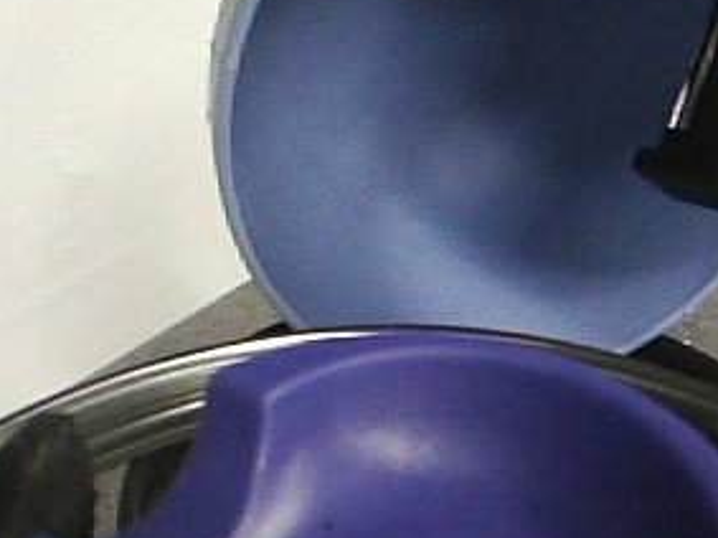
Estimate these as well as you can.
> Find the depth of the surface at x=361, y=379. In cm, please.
In camera coordinates, the surface at x=361, y=379 has a depth of 10.1cm.
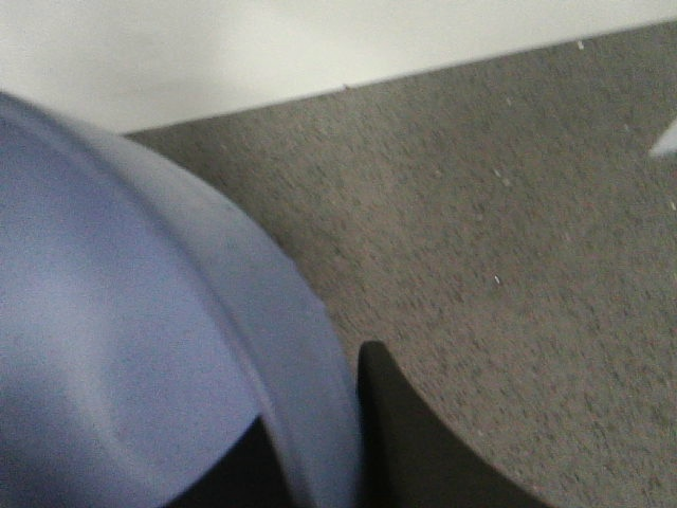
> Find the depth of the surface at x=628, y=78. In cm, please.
In camera coordinates, the surface at x=628, y=78 has a depth of 42.2cm.
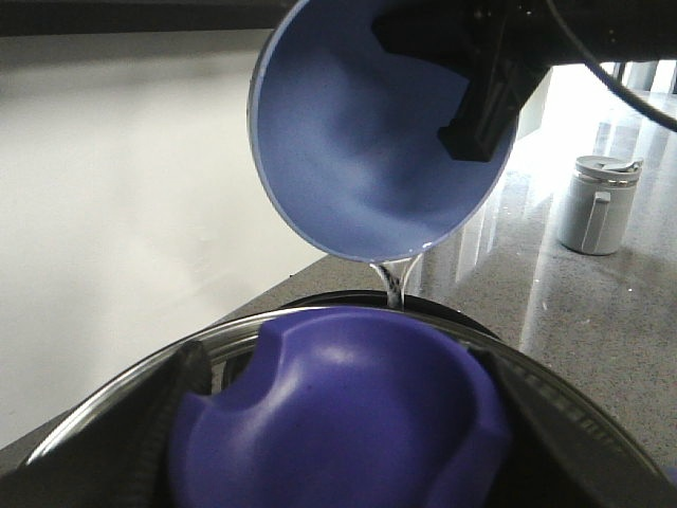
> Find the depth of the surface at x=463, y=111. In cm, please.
In camera coordinates, the surface at x=463, y=111 has a depth of 24.3cm.
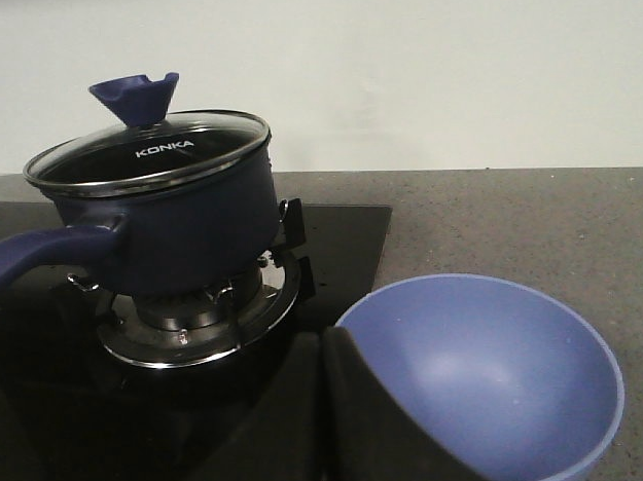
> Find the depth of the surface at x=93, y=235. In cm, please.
In camera coordinates, the surface at x=93, y=235 has a depth of 29.6cm.
